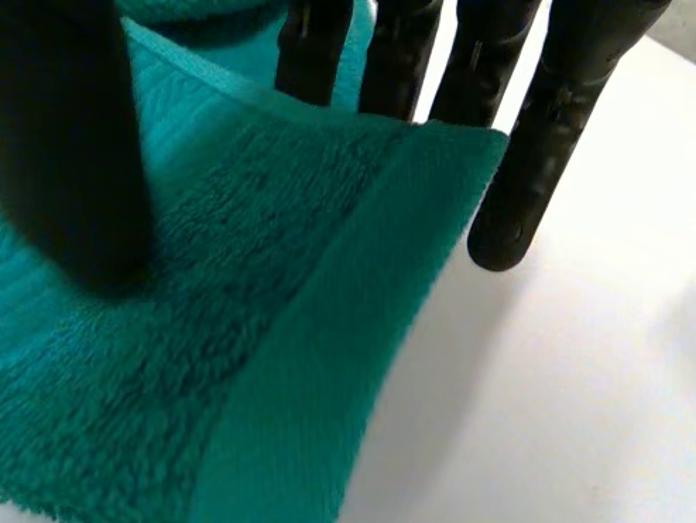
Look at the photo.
### Compute the norm of the vector from the point at (592, 301) to the point at (414, 424). Report lengths in inches. Tell me briefly.
Around 3.5 inches.

### In three-dimensional space, how far apart are the point at (555, 300) and the point at (363, 444) in inches? Tell me briefly.
About 3.5 inches apart.

### Which is nearer in depth, the point at (414, 424) or the point at (535, 363)? Tell me briefly.
That would be the point at (414, 424).

